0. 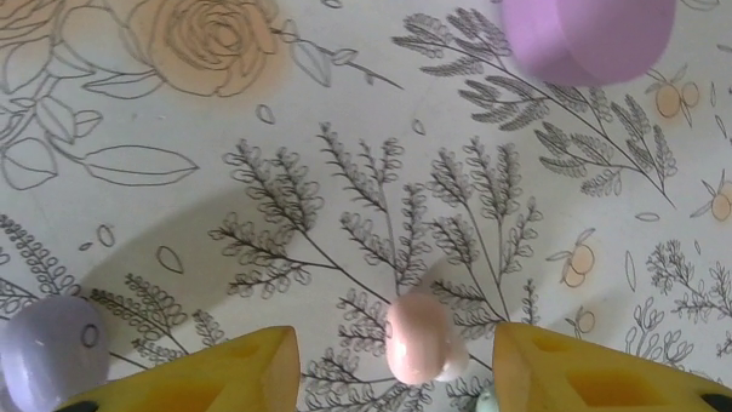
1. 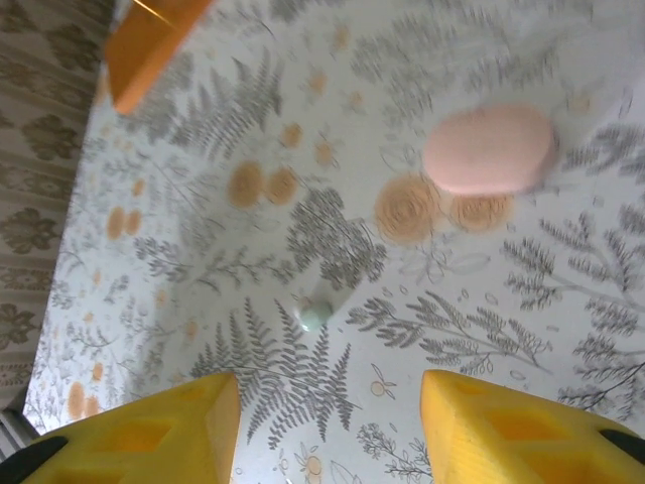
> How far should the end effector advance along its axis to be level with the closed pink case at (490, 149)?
Approx. 11cm
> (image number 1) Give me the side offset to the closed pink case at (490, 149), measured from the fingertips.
Right 8cm
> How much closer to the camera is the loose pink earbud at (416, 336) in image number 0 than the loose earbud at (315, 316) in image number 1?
13cm
